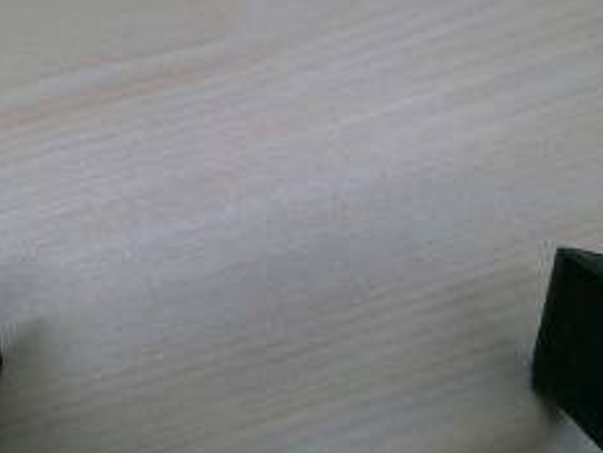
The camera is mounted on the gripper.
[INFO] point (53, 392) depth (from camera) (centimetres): 9
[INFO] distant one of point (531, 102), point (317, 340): point (531, 102)
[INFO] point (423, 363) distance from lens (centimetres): 10
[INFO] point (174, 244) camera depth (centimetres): 11
